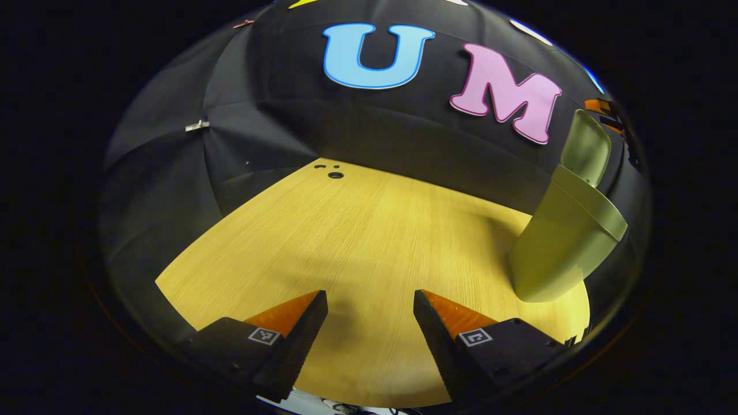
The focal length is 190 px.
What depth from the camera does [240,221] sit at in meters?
0.34

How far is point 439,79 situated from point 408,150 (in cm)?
28.3

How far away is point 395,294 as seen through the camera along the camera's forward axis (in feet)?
0.90

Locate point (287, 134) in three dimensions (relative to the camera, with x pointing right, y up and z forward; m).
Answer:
(-0.307, 0.330, 0.585)

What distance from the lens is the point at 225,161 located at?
510mm

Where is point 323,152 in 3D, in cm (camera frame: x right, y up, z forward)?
(-17.1, 25.2, 64.2)

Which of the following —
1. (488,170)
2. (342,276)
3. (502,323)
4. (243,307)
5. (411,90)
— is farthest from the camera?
(488,170)

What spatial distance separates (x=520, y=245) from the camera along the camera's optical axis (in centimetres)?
32.5

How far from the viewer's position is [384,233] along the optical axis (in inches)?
15.70

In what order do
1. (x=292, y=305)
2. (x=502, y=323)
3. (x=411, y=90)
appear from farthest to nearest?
(x=411, y=90) > (x=292, y=305) > (x=502, y=323)

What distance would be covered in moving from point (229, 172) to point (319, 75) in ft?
1.66

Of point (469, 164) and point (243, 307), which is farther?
point (469, 164)

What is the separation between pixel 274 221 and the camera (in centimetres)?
37.1

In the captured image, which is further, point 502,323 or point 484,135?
point 484,135

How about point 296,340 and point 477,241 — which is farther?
point 477,241

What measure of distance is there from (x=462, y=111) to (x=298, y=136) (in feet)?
1.85

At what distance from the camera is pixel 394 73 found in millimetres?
377

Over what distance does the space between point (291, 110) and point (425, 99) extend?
44.7cm

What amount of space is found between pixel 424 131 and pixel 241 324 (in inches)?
23.61

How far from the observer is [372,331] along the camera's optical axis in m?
0.21

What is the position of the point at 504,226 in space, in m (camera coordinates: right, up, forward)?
(0.447, -0.056, 0.493)

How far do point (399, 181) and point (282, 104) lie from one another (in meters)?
0.54

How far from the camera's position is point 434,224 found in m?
0.45
